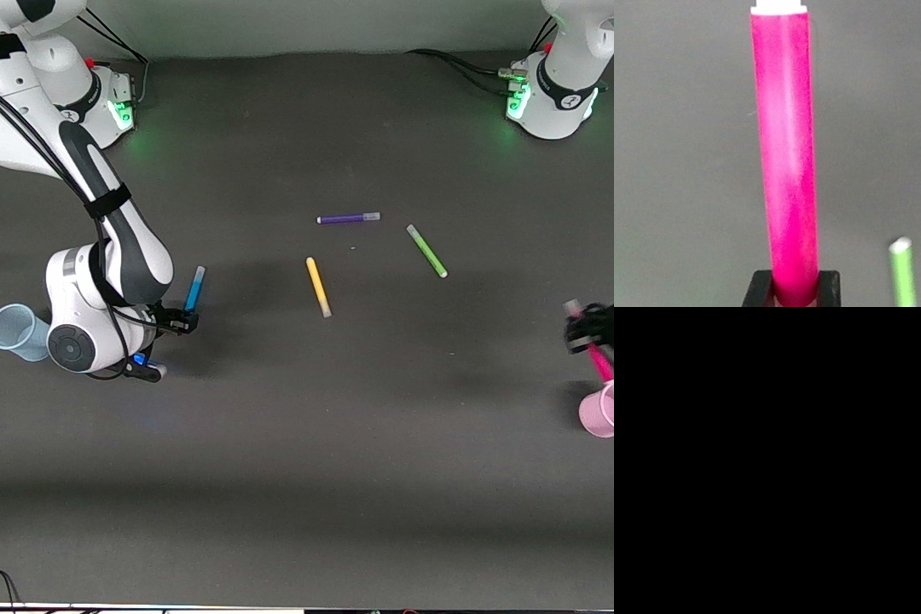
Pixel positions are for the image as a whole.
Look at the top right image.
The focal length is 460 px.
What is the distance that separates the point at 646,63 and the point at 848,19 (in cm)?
18.6

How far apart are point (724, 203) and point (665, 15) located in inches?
7.98

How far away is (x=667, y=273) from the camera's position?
577 mm

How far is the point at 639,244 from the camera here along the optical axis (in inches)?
21.86

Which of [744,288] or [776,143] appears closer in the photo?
[776,143]

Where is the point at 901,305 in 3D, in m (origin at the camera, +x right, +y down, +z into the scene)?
(0.159, 0.181, 0.526)

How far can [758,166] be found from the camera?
1.519 feet

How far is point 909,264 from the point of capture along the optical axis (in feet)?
1.635

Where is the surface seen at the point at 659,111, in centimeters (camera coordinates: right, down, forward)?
(-10.2, -4.0, 44.9)

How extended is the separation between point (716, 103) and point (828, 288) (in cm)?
30.8

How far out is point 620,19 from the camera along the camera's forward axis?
1.325 feet

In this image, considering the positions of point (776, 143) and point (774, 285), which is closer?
point (776, 143)

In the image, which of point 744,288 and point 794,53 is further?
point 744,288

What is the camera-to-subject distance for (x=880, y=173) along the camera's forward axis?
1.445ft

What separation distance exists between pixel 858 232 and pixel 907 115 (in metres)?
0.151

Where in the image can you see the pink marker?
(785, 164)

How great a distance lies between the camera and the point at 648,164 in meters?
0.486

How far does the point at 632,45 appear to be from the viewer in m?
0.415
